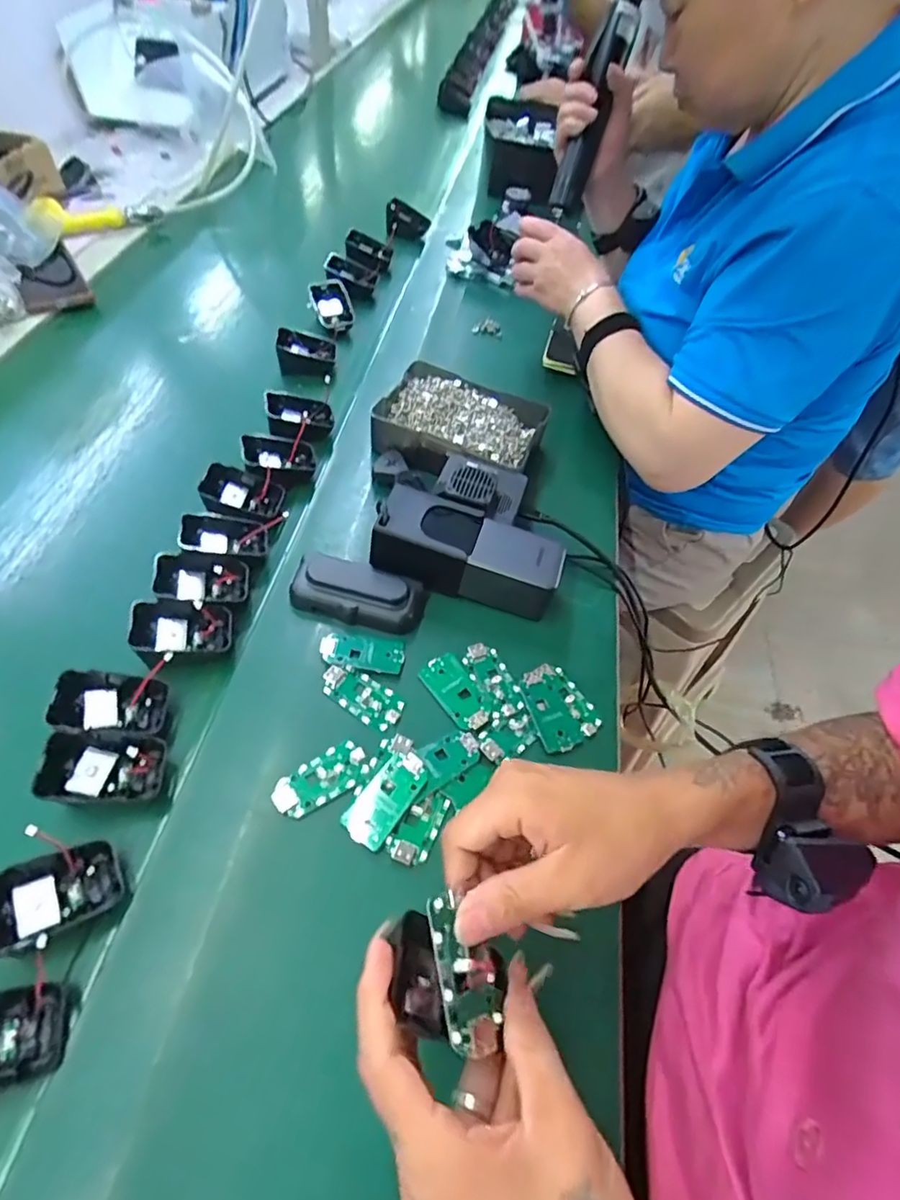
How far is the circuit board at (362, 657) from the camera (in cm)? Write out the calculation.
Opposite edges: (318, 648), (405, 660)
Actual size ~ 6.9 cm
Size in pixels = sqrt((405 - 318)**2 + (660 - 648)**2) = 88 px
Focal length ~ 570 px
Depth = focal length * actual size / size in pixels = 570 * 6.9 / 88 = 44.7 cm
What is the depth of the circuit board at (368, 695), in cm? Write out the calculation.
Opposite edges: (323, 672), (400, 720)
Actual size ~ 6.8 cm
Size in pixels = sqrt((400 - 323)**2 + (720 - 672)**2) = 91 px
Depth = focal length * actual size / size in pixels = 570 * 6.8 / 91 = 42.6 cm
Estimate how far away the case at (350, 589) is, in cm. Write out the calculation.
Opposite edges: (294, 576), (424, 611)
Actual size ~ 11.0 cm
Size in pixels = sqrt((424 - 294)**2 + (611 - 576)**2) = 135 px
Depth = focal length * actual size / size in pixels = 570 * 11.0 / 135 = 46.4 cm
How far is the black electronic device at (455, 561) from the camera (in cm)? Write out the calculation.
Opposite edges: (376, 522), (557, 589)
Actual size ~ 16.3 cm
Size in pixels = sqrt((557 - 376)**2 + (589 - 522)**2) = 193 px
Depth = focal length * actual size / size in pixels = 570 * 16.3 / 193 = 48.1 cm
